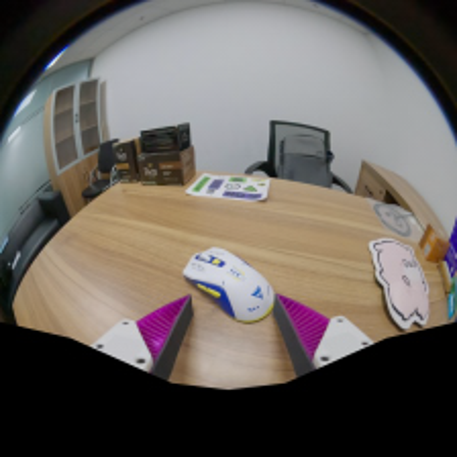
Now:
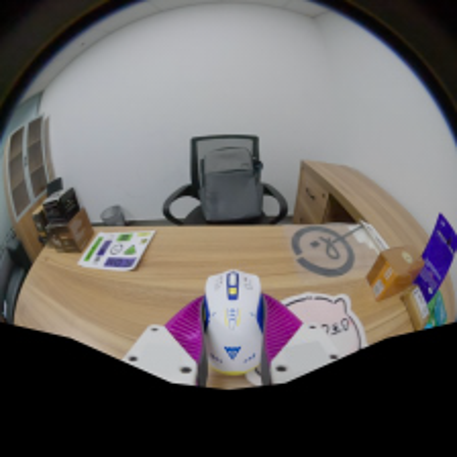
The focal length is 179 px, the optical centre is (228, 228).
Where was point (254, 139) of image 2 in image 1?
[325, 133]
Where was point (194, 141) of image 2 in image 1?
[273, 124]
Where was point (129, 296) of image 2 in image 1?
[265, 219]
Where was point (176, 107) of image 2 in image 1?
[252, 91]
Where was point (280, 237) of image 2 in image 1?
[367, 204]
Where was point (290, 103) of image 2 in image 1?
[354, 108]
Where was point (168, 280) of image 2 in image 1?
[298, 212]
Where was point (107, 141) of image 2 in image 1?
[175, 111]
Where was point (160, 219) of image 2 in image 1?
hidden
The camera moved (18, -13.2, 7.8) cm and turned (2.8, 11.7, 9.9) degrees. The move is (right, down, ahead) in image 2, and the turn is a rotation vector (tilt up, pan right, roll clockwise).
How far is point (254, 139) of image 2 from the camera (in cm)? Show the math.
Same point in image 1: (325, 133)
Lens distortion: too large to triangulate
Depth by eye: about 103.9 cm
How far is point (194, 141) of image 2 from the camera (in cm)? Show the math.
Same point in image 1: (273, 124)
Lens distortion: too large to triangulate
Depth by eye: about 102.0 cm
